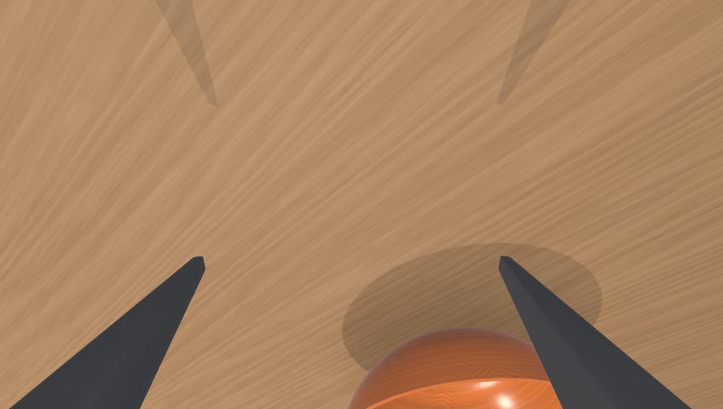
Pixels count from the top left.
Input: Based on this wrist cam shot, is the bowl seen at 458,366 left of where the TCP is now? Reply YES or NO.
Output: NO
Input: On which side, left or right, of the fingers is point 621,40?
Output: right
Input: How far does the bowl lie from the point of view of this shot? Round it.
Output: roughly 19cm
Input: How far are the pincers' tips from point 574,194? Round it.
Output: roughly 11cm
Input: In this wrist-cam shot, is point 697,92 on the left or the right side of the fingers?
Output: right
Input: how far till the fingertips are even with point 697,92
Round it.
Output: roughly 4cm
